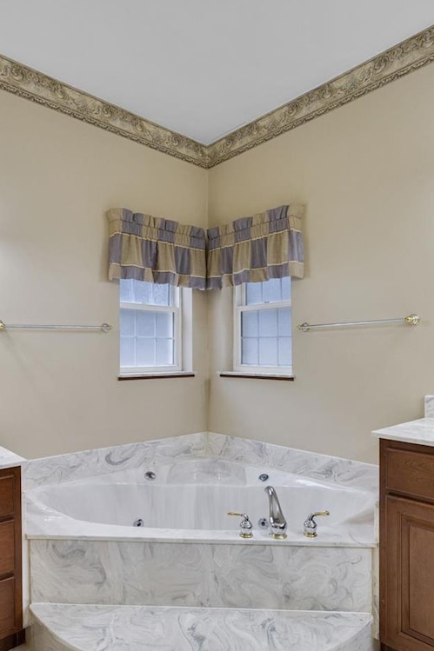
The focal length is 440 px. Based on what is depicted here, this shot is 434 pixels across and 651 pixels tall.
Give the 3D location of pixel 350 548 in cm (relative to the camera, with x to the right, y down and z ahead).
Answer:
(55, 92, 180)

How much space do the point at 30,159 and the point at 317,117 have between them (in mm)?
1676

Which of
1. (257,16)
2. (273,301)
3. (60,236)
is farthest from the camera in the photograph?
(273,301)

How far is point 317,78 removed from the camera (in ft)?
8.47

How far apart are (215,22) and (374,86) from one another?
92cm

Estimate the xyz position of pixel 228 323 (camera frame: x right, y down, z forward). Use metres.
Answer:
(0.08, -0.01, 3.27)

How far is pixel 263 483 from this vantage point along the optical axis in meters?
2.59

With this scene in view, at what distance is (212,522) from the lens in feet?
8.37

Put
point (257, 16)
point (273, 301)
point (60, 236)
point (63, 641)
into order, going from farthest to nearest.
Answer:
point (273, 301) → point (60, 236) → point (257, 16) → point (63, 641)

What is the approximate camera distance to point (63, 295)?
256 centimetres

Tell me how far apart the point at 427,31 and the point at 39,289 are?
7.65 ft

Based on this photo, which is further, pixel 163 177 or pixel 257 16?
pixel 163 177

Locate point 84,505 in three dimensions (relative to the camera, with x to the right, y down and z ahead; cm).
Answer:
(-74, 101, 240)

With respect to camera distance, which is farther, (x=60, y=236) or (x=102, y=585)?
(x=60, y=236)

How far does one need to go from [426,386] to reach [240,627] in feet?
4.55

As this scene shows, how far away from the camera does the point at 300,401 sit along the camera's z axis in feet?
8.91

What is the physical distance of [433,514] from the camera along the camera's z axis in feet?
5.37

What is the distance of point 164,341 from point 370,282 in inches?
58.3

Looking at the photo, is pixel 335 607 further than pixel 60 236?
No

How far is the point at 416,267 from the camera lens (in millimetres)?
2268

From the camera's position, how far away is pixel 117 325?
9.22ft

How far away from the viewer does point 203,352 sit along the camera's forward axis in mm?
3307

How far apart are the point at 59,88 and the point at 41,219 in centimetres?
76
